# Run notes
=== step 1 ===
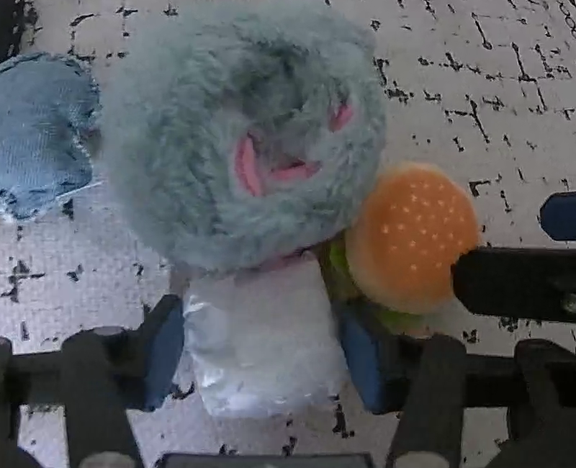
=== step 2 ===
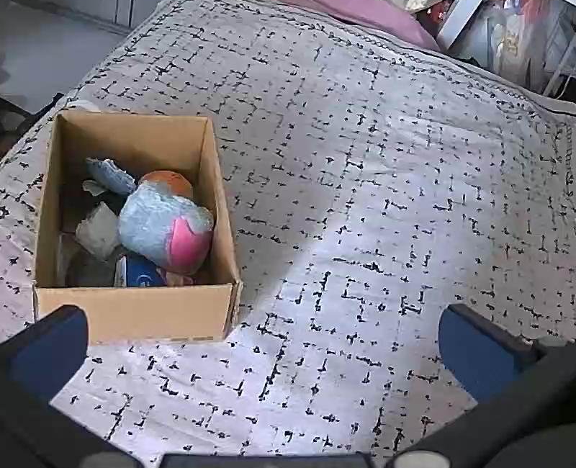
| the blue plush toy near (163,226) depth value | 0.439 m |
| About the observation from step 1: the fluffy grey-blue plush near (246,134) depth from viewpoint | 0.134 m |
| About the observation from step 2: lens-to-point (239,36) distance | 0.819 m |
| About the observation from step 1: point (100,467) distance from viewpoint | 0.061 m |
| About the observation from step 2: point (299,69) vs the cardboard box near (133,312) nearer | The cardboard box near (133,312) |
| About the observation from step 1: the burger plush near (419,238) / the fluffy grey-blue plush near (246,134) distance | 0.069 m |
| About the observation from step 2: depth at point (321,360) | 0.474 m |
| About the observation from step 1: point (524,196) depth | 0.237 m |
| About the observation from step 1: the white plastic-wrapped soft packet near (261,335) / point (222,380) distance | 0.016 m |
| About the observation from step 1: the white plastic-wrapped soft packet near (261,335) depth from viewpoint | 0.141 m |
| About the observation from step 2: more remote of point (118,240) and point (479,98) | Point (479,98) |
